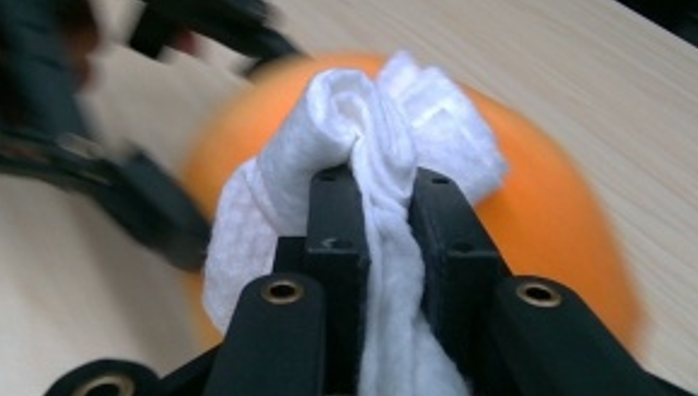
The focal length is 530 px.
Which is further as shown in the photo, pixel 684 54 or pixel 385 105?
pixel 684 54

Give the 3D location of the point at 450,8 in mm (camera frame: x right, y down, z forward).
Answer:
(84, -158, 434)

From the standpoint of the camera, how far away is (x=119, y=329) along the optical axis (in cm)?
21.2

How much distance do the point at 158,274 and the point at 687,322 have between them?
25.6 cm

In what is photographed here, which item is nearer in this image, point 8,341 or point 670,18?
point 8,341

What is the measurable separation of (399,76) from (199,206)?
5.9cm

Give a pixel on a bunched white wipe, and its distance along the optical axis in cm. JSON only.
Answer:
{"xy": [358, 158], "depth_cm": 9.7}

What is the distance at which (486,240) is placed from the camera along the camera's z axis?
0.256ft

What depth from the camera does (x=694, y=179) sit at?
344 millimetres

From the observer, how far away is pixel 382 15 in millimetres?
407

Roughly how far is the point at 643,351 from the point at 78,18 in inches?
10.87

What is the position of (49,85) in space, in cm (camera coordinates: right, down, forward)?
(-7.1, -2.6, 11.9)

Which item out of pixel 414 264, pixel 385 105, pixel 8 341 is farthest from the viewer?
pixel 8 341

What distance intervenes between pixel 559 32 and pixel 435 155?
386mm

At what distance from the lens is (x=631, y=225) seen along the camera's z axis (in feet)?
1.004

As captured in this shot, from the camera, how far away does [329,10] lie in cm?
39.6

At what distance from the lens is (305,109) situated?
0.097 m

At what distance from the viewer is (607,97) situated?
1.273 feet
